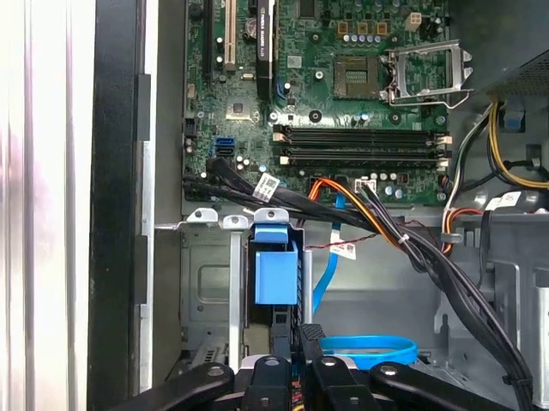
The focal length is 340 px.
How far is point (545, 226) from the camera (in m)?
0.205
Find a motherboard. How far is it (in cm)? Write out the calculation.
Position in the image: (290, 77)
Endpoints: (184, 102), (427, 102)
Apparent size = 427 - 184 = 243 px
Physical size ≈ 21.9 cm
Depth = focal length * physical size / apparent size = 340 * 21.9 / 243 = 30.6 cm
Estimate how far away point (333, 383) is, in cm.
10.0
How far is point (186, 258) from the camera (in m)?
0.319
